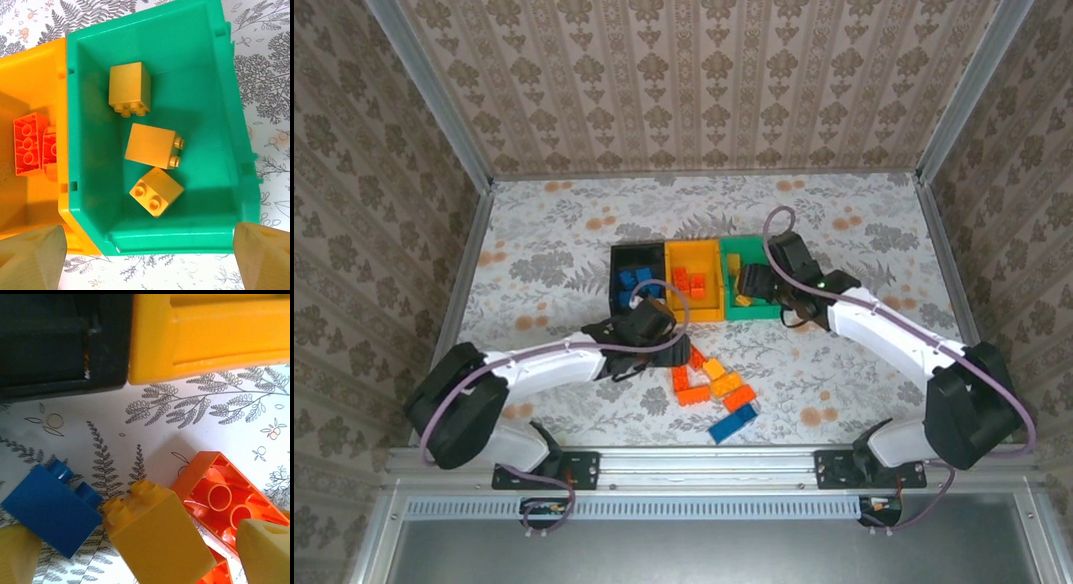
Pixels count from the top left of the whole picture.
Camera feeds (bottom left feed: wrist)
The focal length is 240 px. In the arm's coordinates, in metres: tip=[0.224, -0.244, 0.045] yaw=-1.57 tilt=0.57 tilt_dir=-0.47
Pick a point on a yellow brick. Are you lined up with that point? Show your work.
Yellow brick: pixel (156, 539)
Where the gripper would land: (138, 531)
Error right in the image: about 0.007 m
Error up in the image: about -0.004 m
Image right, in the arm's axes = (cos(yaw), sin(yaw)) = (cos(-1.57), sin(-1.57)) = (0.001, -1.000)
Image up, in the arm's axes = (-sin(yaw), cos(yaw)) = (1.000, 0.001)
Move = error right * image right + error up * image up = 0.007 * (0.001, -1.000) + (-0.004) * (1.000, 0.001) = (-0.004, -0.007) m
New position = tip + move = (0.224, -0.244) + (-0.004, -0.007) = (0.220, -0.251) m
Length of the move = sqrt((-0.004)^2 + (-0.007)^2) = 0.008 m
Lined up (within 0.02 m)? 0.008 < 0.02, so yes
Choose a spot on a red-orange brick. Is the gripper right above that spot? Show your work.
Red-orange brick: pixel (230, 504)
Where the gripper would land: (138, 531)
Error right in the image: about 0.051 m
Error up in the image: about 0.004 m
Image right, in the arm's axes = (cos(yaw), sin(yaw)) = (cos(-1.57), sin(-1.57)) = (0.001, -1.000)
Image up, in the arm's axes = (-sin(yaw), cos(yaw)) = (1.000, 0.001)
Move = error right * image right + error up * image up = 0.051 * (0.001, -1.000) + 0.004 * (1.000, 0.001) = (0.004, -0.051) m
New position = tip + move = (0.224, -0.244) + (0.004, -0.051) = (0.228, -0.295) m
Length of the move = sqrt(0.004^2 + (-0.051)^2) = 0.051 m
Lined up (within 0.02 m)? 0.051 >= 0.02, so no
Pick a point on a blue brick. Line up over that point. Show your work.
Blue brick: pixel (50, 507)
Where the gripper would land: (138, 531)
Error right in the image: about -0.032 m
Error up in the image: about 0.011 m
Image right, in the arm's axes = (cos(yaw), sin(yaw)) = (cos(-1.57), sin(-1.57)) = (0.001, -1.000)
Image up, in the arm's axes = (-sin(yaw), cos(yaw)) = (1.000, 0.001)
Move = error right * image right + error up * image up = -0.032 * (0.001, -1.000) + 0.011 * (1.000, 0.001) = (0.011, 0.032) m
New position = tip + move = (0.224, -0.244) + (0.011, 0.032) = (0.235, -0.212) m
Length of the move = sqrt(0.011^2 + 0.032^2) = 0.034 m
Lined up to begin with (within 0.02 m)? 0.034 >= 0.02, so no
